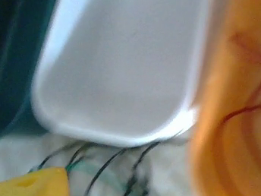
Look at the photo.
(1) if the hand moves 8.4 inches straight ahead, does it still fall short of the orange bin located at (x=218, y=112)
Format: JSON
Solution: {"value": false}
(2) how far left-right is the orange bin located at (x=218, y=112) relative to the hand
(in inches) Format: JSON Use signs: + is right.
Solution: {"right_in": 1.6}
